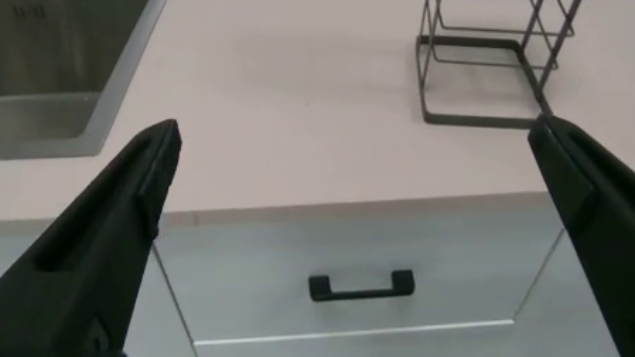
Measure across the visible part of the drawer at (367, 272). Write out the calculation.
Actual size ~ 34.3 cm
Edge pixels: (172, 286), (544, 260)
Size in the image = sqrt((544 - 172)**2 + (286 - 260)**2) = 373 px
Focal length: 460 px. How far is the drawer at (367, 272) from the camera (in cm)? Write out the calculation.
Distance = focal length * actual size / size in the image = 460 * 34.3 / 373 = 42.3 cm
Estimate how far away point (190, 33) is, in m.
0.539
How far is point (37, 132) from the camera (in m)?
0.659
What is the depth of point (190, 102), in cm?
43.7
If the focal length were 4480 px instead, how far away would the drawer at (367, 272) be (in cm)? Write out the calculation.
Distance = focal length * actual size / size in the image = 4480 * 34.3 / 373 = 412.0 cm
